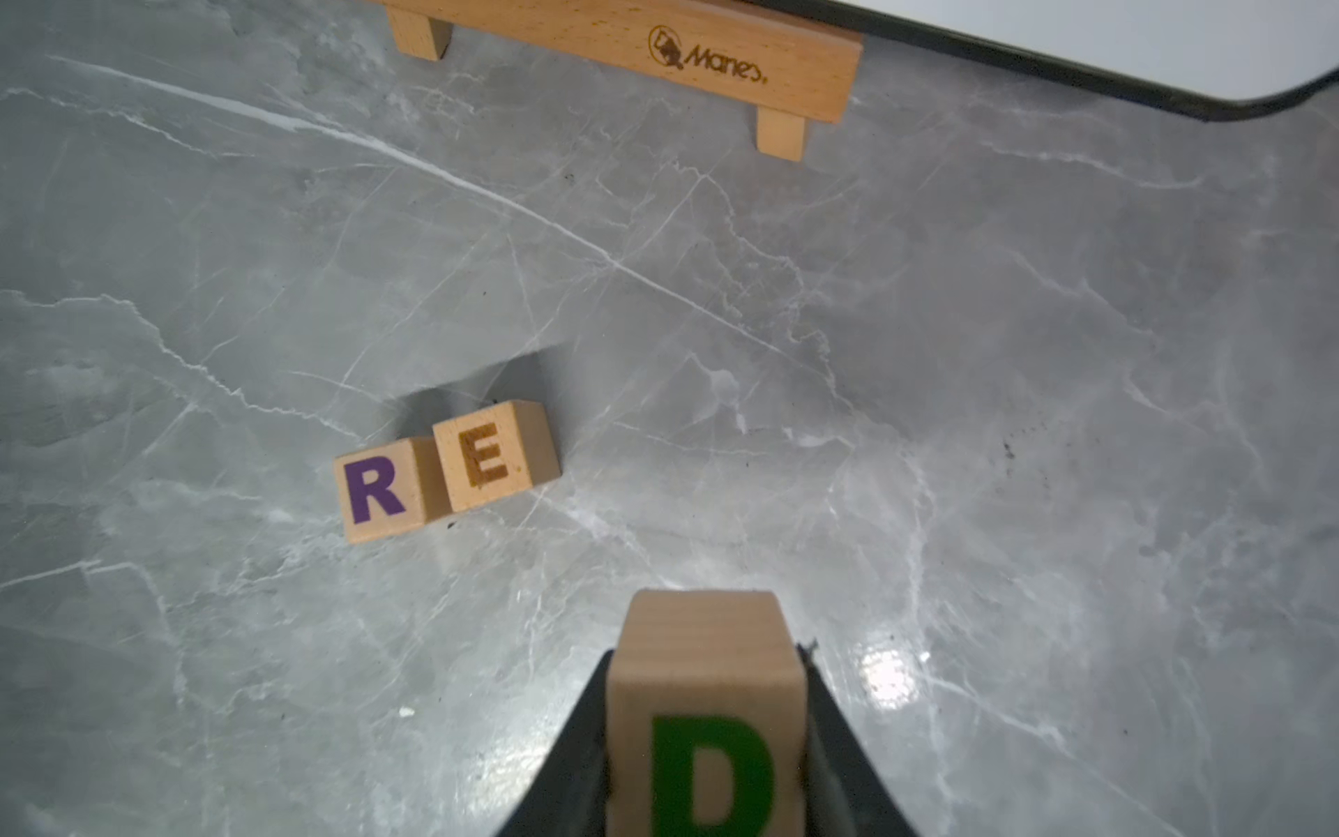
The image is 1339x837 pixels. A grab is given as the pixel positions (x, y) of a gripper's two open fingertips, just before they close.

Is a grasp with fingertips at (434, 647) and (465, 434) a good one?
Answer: No

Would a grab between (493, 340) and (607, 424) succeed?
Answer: No

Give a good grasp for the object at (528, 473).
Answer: [[455, 409], [569, 495]]

